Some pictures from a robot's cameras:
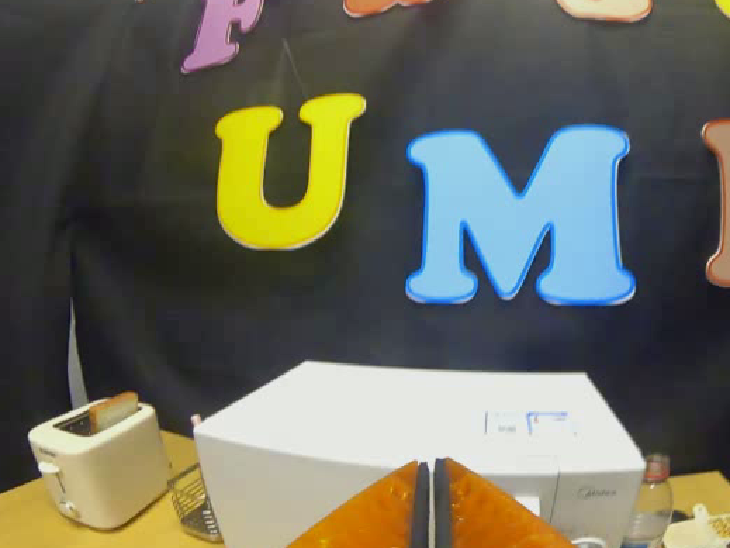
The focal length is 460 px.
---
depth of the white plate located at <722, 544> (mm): 341
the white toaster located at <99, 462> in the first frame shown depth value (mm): 486
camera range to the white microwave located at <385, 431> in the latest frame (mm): 390
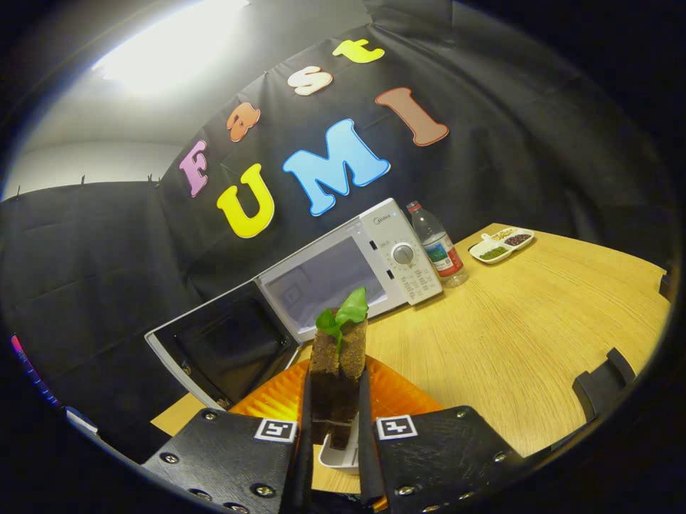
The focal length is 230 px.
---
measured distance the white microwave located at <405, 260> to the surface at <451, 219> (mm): 396
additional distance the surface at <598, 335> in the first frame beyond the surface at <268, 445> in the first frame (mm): 248
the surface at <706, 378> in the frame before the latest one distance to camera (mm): 542
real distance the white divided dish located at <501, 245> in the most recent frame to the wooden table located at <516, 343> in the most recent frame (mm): 353
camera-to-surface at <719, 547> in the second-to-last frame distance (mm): 339
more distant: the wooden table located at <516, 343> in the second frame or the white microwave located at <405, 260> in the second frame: white microwave
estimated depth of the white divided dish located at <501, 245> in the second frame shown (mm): 479
